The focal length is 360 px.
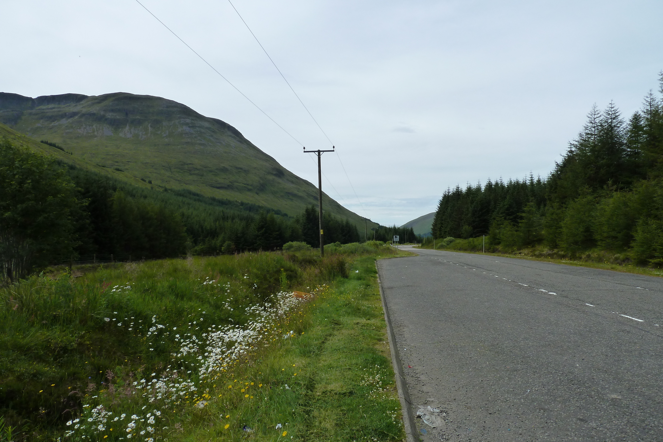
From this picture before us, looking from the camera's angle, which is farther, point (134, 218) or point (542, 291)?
point (134, 218)

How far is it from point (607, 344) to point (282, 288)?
10.7 metres

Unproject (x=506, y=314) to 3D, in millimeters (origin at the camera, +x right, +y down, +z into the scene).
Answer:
(3936, 2111, 8219)

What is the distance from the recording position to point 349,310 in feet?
29.7

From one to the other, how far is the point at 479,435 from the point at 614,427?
1.21 m

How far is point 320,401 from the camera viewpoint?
13.3 feet

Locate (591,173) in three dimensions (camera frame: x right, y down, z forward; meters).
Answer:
(26.59, -4.83, 37.25)

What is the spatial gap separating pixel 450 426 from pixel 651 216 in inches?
965

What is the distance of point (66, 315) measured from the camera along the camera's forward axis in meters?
6.42

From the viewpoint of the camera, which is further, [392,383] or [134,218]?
[134,218]

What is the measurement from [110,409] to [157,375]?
1.61 m

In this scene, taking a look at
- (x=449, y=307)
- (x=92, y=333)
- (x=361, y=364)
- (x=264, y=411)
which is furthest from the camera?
(x=449, y=307)

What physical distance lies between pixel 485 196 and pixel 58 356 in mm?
79311

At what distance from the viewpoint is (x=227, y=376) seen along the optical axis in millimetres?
5445

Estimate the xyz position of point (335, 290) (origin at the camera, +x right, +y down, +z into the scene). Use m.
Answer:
(0.13, 2.41, 12.63)

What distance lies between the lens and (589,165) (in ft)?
124

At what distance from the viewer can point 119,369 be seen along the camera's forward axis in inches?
239

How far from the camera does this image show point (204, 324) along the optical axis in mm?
8750

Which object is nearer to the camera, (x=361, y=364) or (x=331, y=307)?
(x=361, y=364)

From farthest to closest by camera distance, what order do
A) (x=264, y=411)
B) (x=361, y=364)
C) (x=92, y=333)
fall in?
1. (x=92, y=333)
2. (x=361, y=364)
3. (x=264, y=411)

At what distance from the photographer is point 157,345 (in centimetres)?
729

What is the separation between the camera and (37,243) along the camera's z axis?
87.0 ft

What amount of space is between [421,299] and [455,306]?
1.59 m
